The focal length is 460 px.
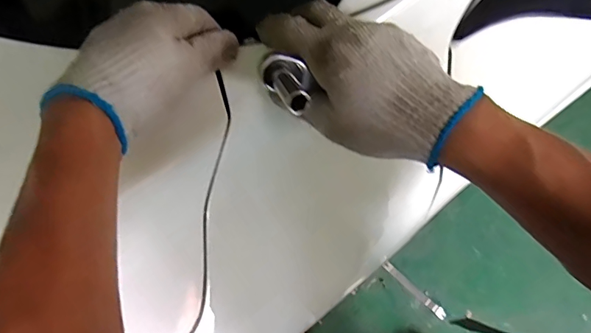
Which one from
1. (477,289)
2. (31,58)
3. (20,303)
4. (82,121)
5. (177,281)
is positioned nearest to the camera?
(20,303)

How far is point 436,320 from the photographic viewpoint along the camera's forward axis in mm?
1349

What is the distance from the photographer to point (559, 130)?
1.633m

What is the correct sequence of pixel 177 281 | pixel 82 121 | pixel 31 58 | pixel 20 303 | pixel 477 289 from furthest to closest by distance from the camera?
pixel 477 289, pixel 177 281, pixel 31 58, pixel 82 121, pixel 20 303

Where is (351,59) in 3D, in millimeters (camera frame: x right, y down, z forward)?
(35, -68, 290)

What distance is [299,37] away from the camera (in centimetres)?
31.0

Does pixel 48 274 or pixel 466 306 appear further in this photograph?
pixel 466 306

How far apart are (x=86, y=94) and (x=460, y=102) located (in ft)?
0.724

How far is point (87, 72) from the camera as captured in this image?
0.885ft

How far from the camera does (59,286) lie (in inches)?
8.55

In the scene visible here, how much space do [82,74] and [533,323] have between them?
1.336 m

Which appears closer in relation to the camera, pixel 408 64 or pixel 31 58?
pixel 408 64

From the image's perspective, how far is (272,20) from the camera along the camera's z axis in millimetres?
341

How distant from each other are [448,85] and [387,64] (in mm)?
41

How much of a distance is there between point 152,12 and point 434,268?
48.42 inches

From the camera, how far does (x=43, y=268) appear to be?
0.718 feet

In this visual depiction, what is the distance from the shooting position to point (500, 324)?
1.293 metres

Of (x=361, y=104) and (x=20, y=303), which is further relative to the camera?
(x=361, y=104)

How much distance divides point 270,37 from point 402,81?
11.1cm

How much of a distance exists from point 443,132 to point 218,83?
0.580 feet

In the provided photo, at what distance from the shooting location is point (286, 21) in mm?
324

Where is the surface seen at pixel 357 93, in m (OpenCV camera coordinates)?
(0.039, -0.046, 0.288)

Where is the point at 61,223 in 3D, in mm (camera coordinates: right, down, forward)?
(-118, 29, 230)
